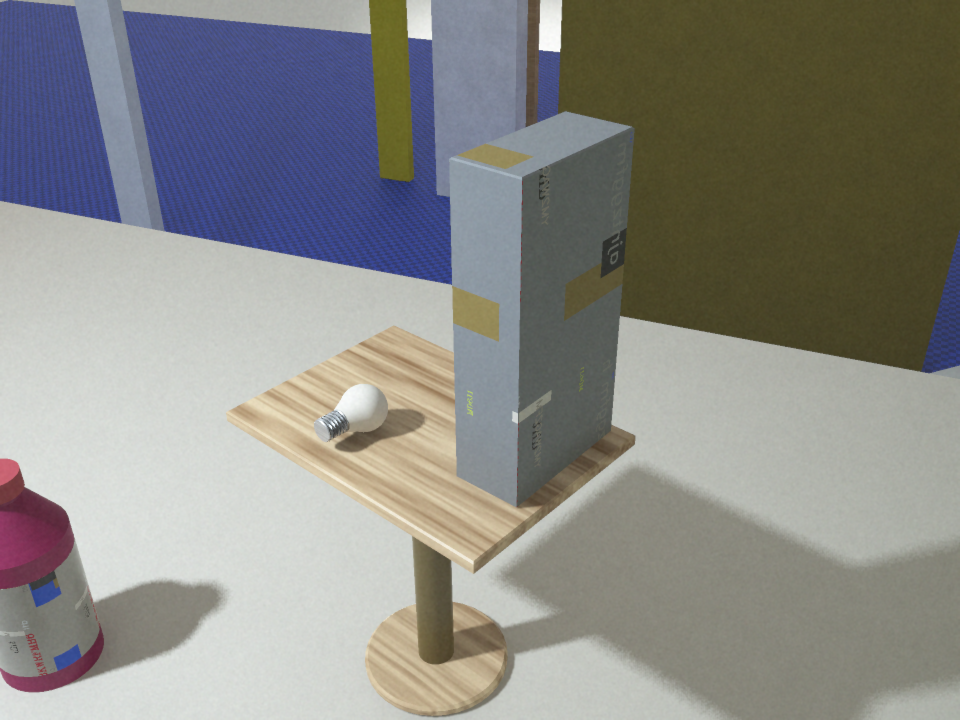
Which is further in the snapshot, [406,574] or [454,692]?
[406,574]

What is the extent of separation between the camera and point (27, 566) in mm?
585

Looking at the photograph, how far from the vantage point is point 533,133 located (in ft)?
1.467

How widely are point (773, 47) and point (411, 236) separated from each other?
127.3 centimetres

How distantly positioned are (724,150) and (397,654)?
175.5cm

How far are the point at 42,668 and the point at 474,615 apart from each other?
0.931 feet

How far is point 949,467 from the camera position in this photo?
2.728 feet

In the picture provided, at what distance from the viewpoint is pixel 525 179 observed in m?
0.400

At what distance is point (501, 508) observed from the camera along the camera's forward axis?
0.490m

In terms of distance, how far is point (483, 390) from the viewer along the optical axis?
469 mm

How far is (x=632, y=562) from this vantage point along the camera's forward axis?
28.91 inches

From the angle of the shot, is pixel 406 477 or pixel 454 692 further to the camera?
pixel 454 692

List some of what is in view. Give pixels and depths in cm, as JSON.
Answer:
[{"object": "box", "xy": [536, 297], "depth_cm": 43.7}]

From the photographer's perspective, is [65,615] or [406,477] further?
[65,615]

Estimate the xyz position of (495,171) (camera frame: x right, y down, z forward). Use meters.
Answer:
(0.007, -0.079, 0.407)

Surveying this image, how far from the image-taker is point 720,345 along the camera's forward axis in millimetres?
1010

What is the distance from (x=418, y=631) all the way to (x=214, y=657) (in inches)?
5.67

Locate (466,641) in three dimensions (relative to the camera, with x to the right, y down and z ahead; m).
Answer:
(-0.009, 0.191, 0.658)
